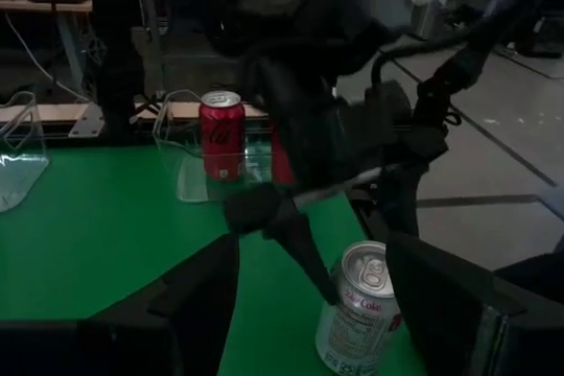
If the silver can seen at (358, 324) were perfectly sharp in this shot, would any blur on the red can seen at (221, 108) come from it being behind the focus or in front of the focus? -> behind the focus
With pixel rows counted downward from the top edge, which has the smaller row number, the silver can seen at (358, 324) or the red can seen at (221, 108)? -> the red can
If detections are sorted by top-left-origin y in descending order, which comes first, the red can seen at (221, 108) or the silver can seen at (358, 324)? -> the silver can
Someone ordered these by distance from the lens, farthest first: the red can seen at (221, 108), then the silver can seen at (358, 324). Is that wrong or correct? -> correct
If the silver can seen at (358, 324) is pushed straight away from the red can seen at (221, 108), which way does the silver can seen at (358, 324) slide in the image, right or left? -> right
